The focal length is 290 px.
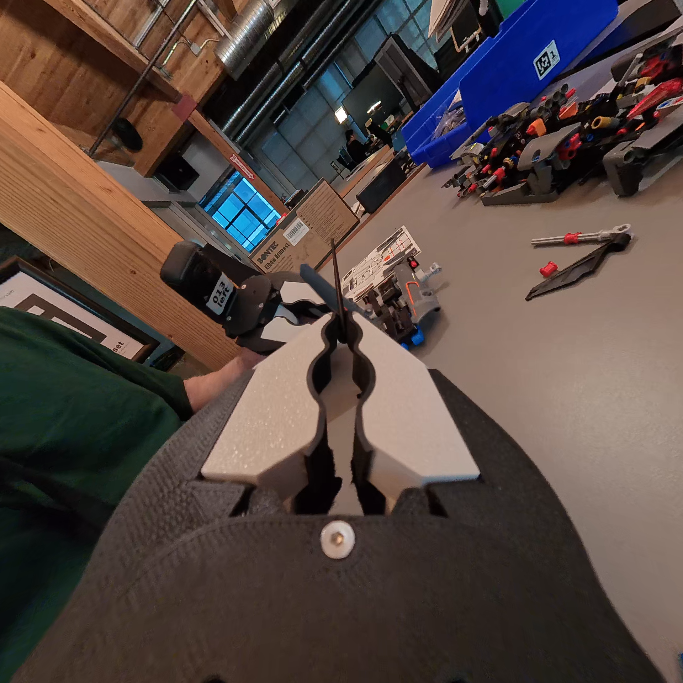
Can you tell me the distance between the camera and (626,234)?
168 mm

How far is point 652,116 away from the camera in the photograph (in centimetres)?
17.5

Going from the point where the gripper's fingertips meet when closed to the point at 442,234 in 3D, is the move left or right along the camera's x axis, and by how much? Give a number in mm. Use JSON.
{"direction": "right", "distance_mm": 129}

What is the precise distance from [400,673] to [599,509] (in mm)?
114

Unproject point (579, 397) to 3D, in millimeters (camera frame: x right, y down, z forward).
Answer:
(112, 26, 135)

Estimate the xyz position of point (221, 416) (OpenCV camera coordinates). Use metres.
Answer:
(-0.032, 0.020, 0.077)

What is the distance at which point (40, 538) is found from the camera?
0.199m

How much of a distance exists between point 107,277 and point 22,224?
0.166 metres

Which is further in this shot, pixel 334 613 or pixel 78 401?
pixel 78 401

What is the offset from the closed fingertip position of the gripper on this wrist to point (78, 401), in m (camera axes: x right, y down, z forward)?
(-0.253, 0.072, 0.123)

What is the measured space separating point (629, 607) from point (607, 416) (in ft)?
0.216

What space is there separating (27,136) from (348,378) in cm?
78.3

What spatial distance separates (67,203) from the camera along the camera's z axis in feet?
1.895

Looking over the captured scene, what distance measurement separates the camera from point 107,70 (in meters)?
3.296

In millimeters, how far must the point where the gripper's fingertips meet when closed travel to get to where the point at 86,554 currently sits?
257

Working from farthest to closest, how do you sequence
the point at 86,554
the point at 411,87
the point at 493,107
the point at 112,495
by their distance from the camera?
the point at 411,87 > the point at 493,107 > the point at 112,495 > the point at 86,554

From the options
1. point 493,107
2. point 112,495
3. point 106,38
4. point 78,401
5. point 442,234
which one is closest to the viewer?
point 112,495

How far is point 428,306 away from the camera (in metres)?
0.241

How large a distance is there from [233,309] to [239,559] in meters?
0.297

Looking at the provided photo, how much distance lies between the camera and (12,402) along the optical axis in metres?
0.241

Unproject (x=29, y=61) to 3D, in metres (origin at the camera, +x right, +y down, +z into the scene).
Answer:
(-2.881, -2.582, 2.645)

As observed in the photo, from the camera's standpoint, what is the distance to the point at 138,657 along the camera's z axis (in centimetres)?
3.8

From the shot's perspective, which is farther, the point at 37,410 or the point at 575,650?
the point at 37,410

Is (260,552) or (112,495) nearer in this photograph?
(260,552)

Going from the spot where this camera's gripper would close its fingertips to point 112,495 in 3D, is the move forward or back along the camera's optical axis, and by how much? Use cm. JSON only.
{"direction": "forward", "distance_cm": 9.1}

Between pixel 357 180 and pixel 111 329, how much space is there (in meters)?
1.611

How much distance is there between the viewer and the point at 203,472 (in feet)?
0.209
